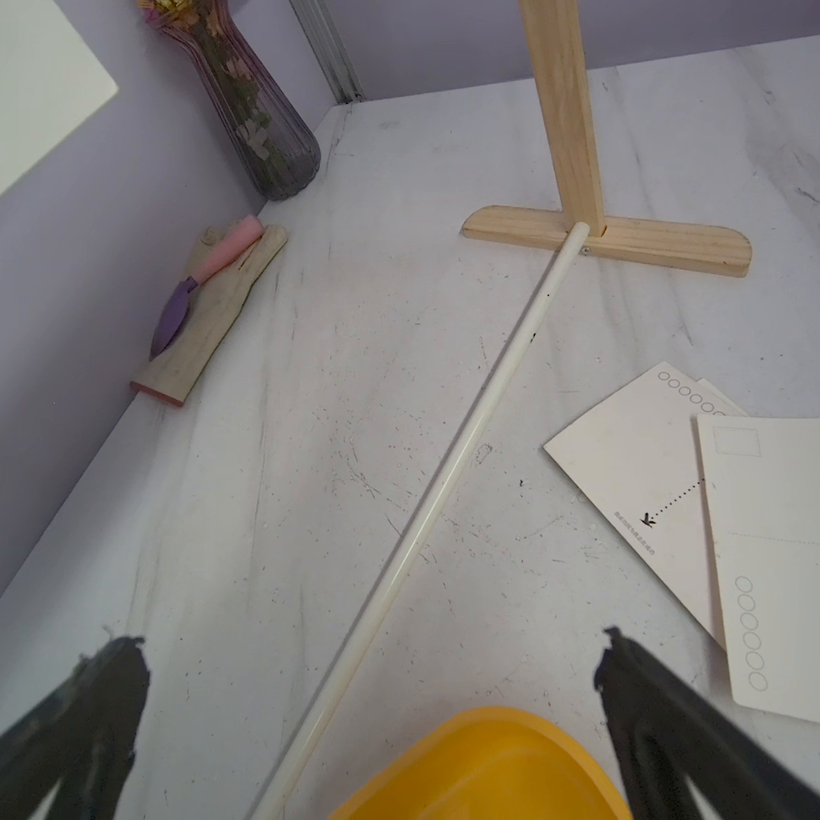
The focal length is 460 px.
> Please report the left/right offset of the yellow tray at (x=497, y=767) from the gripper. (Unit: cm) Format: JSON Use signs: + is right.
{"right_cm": 6.2}
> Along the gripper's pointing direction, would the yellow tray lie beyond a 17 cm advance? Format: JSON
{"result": false}
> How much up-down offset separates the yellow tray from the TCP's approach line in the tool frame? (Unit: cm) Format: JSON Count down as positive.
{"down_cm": 18.0}
